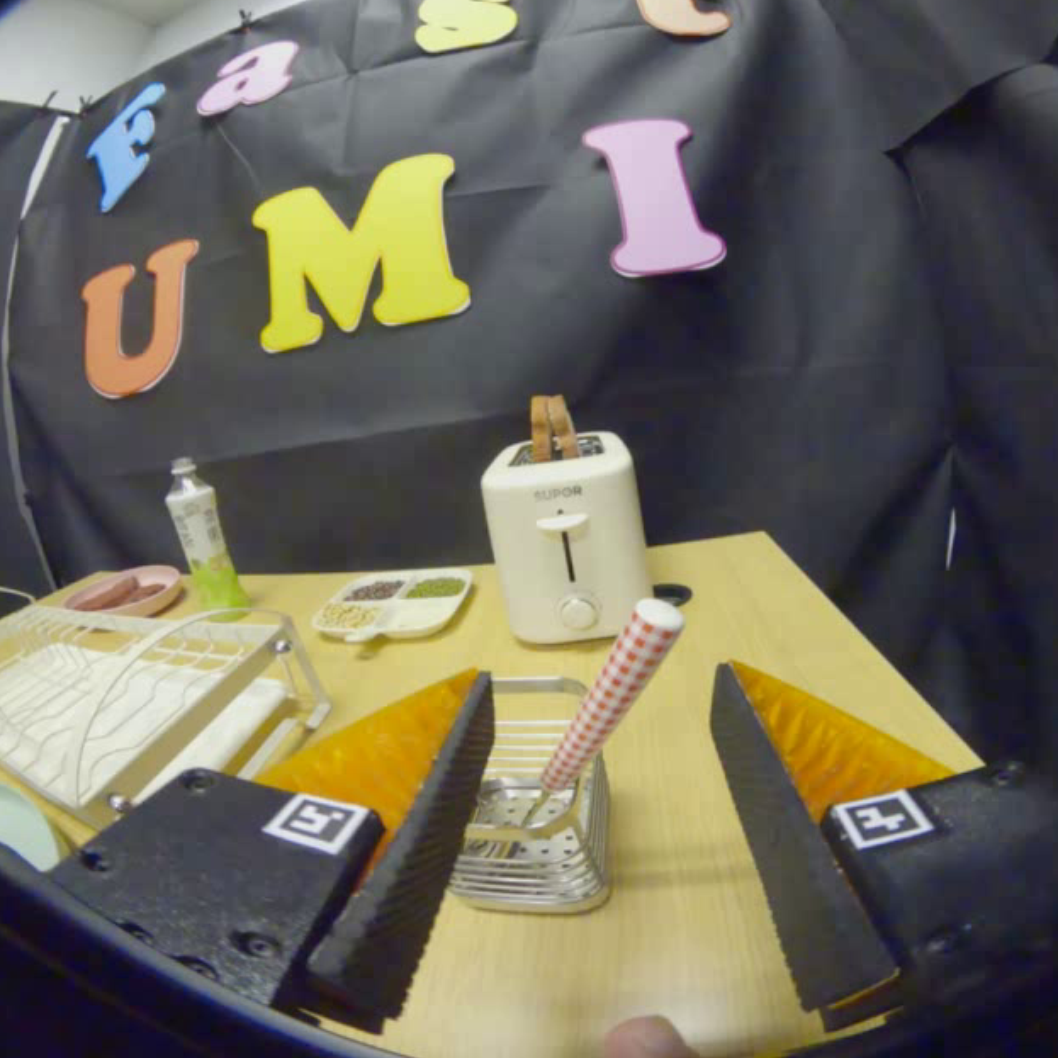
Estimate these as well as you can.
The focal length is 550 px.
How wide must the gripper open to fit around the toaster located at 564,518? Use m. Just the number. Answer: 0.120
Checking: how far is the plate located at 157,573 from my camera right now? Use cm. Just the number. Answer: 61.3
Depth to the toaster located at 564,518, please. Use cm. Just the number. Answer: 40.6
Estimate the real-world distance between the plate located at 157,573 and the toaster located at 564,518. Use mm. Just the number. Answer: 715
